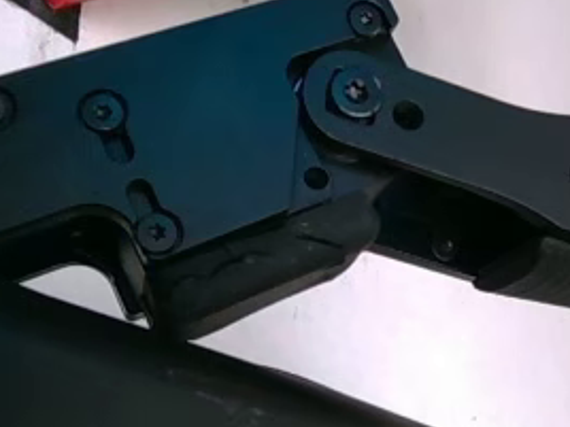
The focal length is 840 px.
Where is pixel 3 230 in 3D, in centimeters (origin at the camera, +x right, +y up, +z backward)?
(-2.5, -0.2, -7.8)

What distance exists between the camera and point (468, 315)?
358mm

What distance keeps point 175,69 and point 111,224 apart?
0.017m

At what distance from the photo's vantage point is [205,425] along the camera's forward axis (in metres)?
0.070

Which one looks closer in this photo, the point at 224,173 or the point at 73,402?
the point at 73,402

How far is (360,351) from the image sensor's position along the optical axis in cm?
29.8

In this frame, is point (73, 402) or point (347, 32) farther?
point (347, 32)

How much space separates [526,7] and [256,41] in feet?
1.431

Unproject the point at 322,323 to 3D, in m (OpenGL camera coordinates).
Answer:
(0.013, -0.038, -0.286)

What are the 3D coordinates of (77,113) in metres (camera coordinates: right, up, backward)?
(-0.019, 0.009, -0.083)

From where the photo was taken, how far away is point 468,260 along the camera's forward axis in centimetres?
9.9

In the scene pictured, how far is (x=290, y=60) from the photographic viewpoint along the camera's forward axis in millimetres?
91

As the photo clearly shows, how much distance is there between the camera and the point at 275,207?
8.5 cm

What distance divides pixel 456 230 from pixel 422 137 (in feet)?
0.049

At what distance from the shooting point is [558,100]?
0.499 metres

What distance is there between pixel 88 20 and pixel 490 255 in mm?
174

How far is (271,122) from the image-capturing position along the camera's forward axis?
8.8cm

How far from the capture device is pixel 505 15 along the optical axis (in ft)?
1.515

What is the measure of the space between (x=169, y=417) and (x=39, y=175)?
0.087 ft
